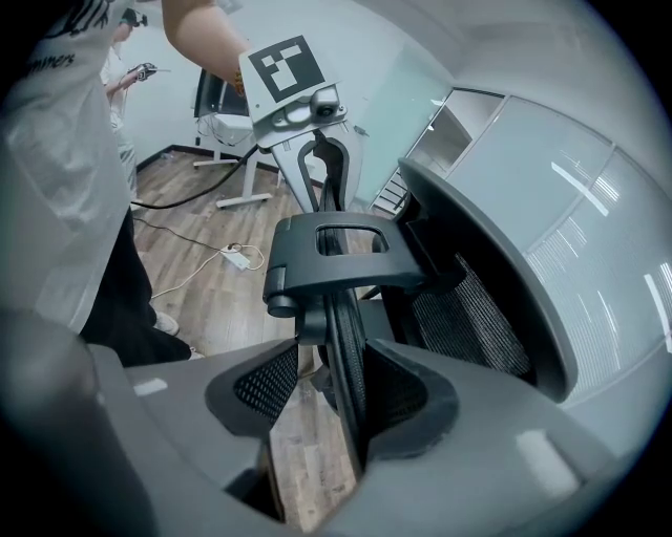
Input: How far from point x=229, y=136 is point x=328, y=411?
[1] 22.8 feet
[2] 10.5 feet
Output: [2]
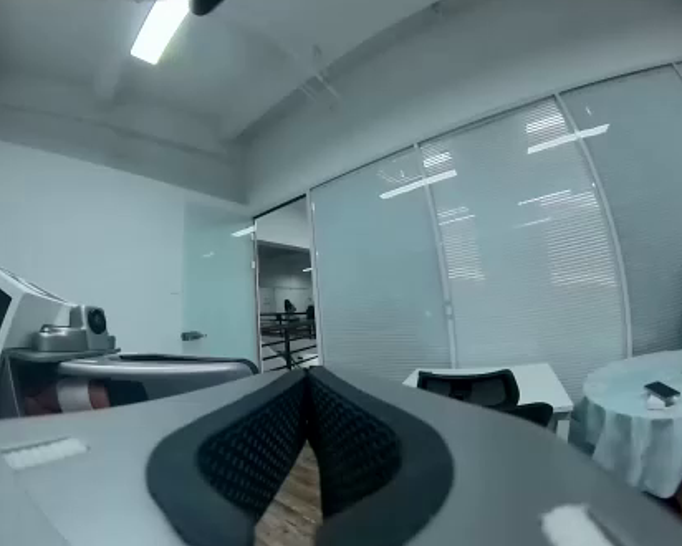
Input: How far from point x=172, y=146 is point x=451, y=225?
[1] 19.7 feet
[2] 9.9 feet
Output: [2]
